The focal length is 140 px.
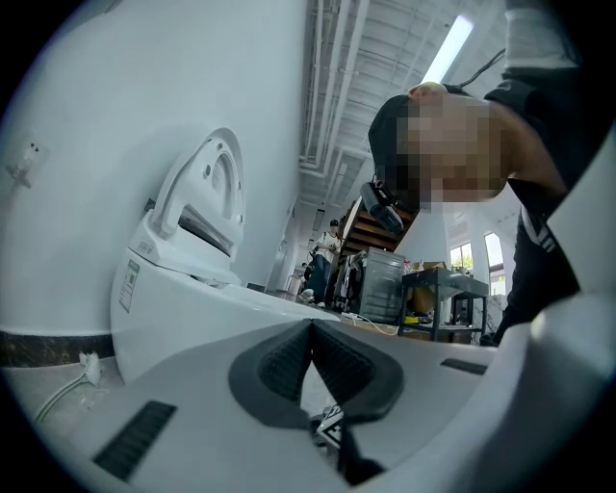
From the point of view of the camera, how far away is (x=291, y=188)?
7.524 ft

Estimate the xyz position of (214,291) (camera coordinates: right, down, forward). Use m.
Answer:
(-0.155, 0.070, 0.208)

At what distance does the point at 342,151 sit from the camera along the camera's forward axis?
1.96 meters

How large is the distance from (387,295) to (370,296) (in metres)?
0.22

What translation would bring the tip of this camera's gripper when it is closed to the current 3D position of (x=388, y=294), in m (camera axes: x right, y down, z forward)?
(0.877, 0.459, 1.356)

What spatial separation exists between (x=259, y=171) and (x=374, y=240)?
9.564 ft

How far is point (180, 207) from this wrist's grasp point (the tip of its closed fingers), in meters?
0.38

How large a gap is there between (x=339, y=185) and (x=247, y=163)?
7.322 feet

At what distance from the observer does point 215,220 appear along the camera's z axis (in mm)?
415

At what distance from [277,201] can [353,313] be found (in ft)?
5.43

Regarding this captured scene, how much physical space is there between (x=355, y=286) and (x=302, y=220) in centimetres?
294.9

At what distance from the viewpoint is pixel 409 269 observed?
1.60 meters

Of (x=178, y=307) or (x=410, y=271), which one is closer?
(x=178, y=307)

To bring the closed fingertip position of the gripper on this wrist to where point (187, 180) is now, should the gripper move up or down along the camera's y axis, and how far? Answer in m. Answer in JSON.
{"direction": "up", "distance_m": 0.214}

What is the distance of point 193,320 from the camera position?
186 millimetres

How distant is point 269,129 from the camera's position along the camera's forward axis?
95.6 cm

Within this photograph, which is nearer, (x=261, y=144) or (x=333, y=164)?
(x=261, y=144)

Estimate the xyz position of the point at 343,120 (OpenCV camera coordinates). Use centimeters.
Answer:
(50.6, -190.2, 172.3)

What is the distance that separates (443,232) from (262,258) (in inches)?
114.46

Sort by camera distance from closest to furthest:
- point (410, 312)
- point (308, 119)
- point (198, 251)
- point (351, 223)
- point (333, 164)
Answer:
point (198, 251)
point (410, 312)
point (308, 119)
point (333, 164)
point (351, 223)

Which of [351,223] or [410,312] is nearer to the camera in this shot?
[410,312]

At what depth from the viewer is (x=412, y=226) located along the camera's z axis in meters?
2.77

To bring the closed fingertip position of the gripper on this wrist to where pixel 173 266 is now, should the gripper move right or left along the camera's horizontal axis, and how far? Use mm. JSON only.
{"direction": "left", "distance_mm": 281}

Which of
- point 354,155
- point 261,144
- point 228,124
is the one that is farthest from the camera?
point 354,155

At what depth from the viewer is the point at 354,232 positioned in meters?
3.21

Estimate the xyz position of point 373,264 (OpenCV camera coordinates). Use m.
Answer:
(0.734, 0.181, 1.559)

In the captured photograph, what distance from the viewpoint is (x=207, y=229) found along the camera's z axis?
0.40 metres
